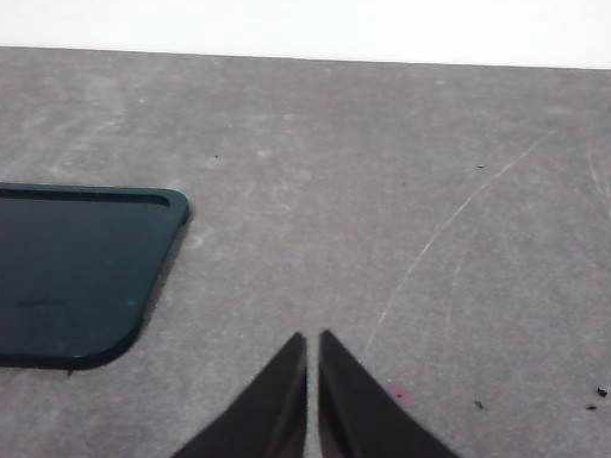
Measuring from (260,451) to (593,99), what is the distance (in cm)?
64.7

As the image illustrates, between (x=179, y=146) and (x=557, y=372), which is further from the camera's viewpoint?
(x=179, y=146)

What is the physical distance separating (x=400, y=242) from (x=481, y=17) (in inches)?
16.70

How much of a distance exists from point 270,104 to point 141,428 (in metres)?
0.395

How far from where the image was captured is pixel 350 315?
0.301m

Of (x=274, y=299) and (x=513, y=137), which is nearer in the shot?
(x=274, y=299)

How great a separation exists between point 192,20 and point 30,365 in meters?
0.522

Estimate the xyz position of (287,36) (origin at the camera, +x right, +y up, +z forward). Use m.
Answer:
(-0.023, 0.244, 0.675)

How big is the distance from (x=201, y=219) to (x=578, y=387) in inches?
9.82

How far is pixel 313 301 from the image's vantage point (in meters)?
0.310

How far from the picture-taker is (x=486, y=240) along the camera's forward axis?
36.5cm

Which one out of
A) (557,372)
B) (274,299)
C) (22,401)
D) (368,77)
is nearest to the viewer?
(22,401)

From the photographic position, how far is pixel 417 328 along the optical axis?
294 millimetres

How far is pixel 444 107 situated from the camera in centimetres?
56.9

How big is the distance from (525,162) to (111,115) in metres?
0.388

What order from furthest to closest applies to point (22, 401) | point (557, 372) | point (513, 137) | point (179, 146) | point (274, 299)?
1. point (513, 137)
2. point (179, 146)
3. point (274, 299)
4. point (557, 372)
5. point (22, 401)

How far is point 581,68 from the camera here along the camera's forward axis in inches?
27.12

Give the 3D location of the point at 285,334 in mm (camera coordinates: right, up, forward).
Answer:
(-11, -57, 287)

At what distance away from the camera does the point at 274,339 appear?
11.19 inches

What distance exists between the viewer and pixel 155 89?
587mm

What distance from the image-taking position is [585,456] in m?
0.232

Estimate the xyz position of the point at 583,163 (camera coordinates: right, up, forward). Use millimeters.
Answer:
(242, 57, 468)
